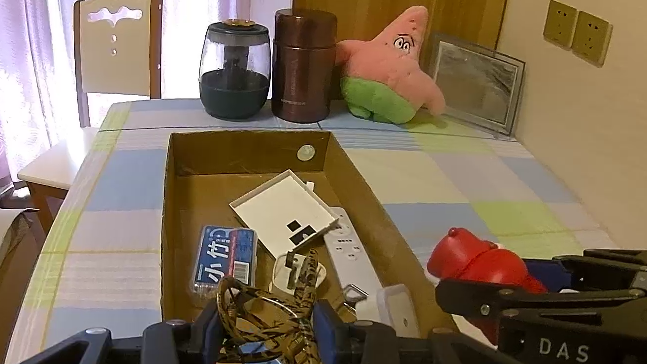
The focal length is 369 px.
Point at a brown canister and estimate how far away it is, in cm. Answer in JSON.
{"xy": [304, 64], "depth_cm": 58.3}
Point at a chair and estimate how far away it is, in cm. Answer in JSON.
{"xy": [116, 52], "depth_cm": 113.0}
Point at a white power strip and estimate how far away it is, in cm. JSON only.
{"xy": [347, 244], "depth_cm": 38.1}
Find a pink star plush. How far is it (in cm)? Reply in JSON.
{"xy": [389, 70], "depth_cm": 58.5}
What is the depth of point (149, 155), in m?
0.520
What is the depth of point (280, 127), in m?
0.623
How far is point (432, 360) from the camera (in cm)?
8.3
